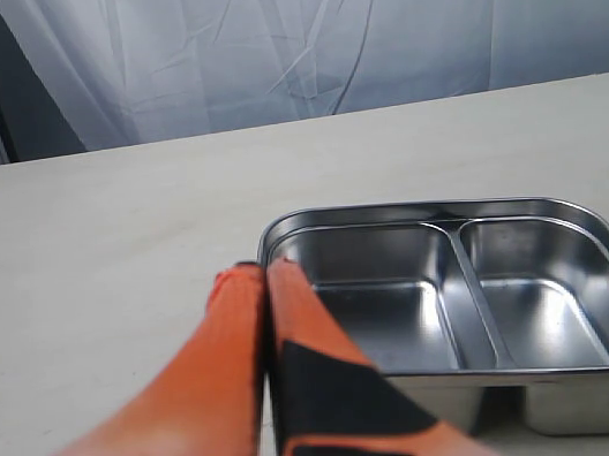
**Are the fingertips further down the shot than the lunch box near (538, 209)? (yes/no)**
Yes.

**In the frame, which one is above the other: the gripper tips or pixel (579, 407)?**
In the frame, the gripper tips are above pixel (579, 407).

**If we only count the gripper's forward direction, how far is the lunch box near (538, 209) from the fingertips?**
Still 25.5 centimetres.

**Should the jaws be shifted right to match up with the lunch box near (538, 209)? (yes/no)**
Yes.

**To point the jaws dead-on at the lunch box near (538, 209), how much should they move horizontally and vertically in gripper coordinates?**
The gripper should go 19.0 centimetres right and 10.2 centimetres down.

